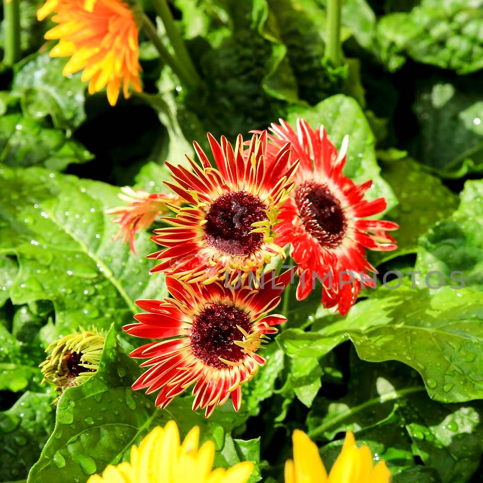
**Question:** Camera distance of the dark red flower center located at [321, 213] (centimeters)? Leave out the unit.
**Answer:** 41.9

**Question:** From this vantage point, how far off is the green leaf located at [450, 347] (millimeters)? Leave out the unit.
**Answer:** 432

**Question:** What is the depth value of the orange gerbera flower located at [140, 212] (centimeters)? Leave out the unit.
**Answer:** 43.4

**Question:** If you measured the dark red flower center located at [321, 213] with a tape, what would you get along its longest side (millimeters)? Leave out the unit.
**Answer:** 28

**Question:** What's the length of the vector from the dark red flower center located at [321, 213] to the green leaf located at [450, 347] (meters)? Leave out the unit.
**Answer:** 0.075

